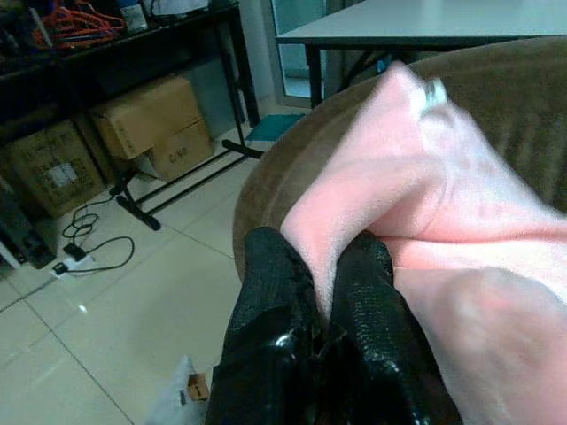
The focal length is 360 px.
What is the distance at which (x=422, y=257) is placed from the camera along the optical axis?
9.5 cm

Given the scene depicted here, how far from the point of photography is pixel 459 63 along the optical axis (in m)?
0.529

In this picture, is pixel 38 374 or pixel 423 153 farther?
pixel 38 374

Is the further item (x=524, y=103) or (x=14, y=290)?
(x=14, y=290)

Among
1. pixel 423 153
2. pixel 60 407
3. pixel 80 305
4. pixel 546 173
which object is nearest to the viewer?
pixel 423 153

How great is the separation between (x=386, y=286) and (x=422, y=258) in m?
0.038

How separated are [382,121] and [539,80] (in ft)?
1.615

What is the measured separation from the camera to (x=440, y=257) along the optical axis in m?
0.094

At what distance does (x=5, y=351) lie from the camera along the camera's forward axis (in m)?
1.103

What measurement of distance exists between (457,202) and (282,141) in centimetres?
48.3

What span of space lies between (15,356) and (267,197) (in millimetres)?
1073

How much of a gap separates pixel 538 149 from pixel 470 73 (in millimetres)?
139

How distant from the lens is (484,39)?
23.34 inches

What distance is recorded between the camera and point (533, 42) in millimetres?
511

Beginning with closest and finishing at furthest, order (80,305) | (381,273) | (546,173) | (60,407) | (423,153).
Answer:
(381,273) < (423,153) < (546,173) < (60,407) < (80,305)

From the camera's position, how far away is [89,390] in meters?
0.955

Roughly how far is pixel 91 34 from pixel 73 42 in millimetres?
75

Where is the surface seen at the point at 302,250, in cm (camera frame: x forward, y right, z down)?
(7.2, 0.3, 0.8)

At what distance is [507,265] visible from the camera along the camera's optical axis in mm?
91

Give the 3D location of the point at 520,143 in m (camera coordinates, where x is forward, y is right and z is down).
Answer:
(0.481, 0.315, -0.090)

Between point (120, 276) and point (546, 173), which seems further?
point (120, 276)

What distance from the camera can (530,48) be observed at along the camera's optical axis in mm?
500

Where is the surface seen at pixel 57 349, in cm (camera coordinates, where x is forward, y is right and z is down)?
(107.6, -69.0, 41.7)
